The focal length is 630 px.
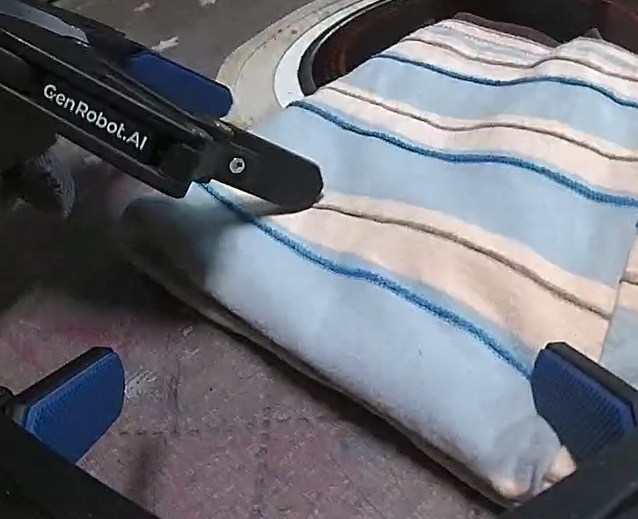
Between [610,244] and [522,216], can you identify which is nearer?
[610,244]

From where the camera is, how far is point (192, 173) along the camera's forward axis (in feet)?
0.606

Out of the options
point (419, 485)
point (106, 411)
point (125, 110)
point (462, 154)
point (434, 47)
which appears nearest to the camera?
point (106, 411)

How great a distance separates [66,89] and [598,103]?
193 millimetres

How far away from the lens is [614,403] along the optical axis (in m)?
0.097

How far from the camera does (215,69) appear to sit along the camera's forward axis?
1.310 feet

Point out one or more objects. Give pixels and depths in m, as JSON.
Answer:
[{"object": "cloth", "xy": [483, 207], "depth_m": 0.197}]

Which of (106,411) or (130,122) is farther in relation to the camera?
(130,122)

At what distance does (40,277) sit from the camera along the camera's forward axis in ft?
0.858

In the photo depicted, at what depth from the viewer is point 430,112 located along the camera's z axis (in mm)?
266

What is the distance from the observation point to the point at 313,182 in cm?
21.5

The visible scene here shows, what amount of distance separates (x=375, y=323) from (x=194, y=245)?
80 mm

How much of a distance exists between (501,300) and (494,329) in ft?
0.035

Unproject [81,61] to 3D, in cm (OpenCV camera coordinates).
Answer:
(-7.2, -5.9, 17.4)

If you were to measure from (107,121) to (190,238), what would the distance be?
59 mm

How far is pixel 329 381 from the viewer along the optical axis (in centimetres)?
17.7

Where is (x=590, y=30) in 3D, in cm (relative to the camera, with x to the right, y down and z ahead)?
(16.5, -13.6, 33.8)

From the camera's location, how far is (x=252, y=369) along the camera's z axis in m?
0.198
